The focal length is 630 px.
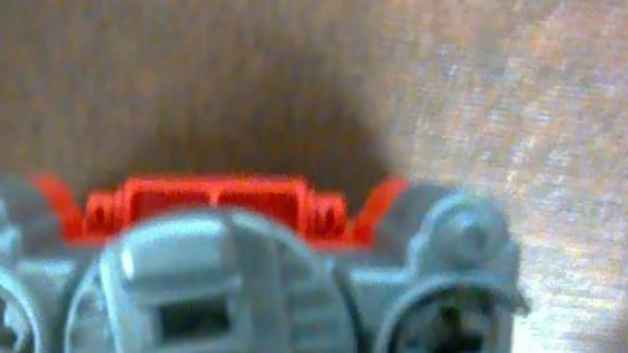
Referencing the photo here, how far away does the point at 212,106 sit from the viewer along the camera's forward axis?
0.10 m

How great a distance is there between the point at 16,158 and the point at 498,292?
79mm

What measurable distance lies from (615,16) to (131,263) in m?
0.09

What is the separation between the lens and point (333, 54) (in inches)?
4.18

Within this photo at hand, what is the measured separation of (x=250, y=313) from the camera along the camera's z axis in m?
0.06

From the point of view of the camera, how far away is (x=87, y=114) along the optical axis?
0.10 m

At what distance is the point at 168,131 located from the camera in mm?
104

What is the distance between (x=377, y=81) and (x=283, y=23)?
18 mm

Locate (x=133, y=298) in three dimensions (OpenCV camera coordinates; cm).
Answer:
(-1.9, 1.3, 6.2)

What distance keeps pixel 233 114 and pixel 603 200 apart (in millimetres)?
63

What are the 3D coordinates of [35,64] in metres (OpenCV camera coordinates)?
(-0.047, -0.019, 0.101)

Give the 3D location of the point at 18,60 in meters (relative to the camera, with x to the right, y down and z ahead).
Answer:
(-0.050, -0.020, 0.100)

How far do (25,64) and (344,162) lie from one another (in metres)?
0.06

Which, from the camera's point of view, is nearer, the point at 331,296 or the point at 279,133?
the point at 331,296

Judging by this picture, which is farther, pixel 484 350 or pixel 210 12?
pixel 210 12

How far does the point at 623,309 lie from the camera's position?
4.58 inches

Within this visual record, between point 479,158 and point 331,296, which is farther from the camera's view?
point 479,158

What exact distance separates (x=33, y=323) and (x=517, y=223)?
8.1 cm

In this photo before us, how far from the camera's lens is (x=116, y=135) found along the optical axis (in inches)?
4.07

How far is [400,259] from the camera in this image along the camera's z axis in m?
0.07

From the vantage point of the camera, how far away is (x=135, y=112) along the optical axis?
0.339 feet
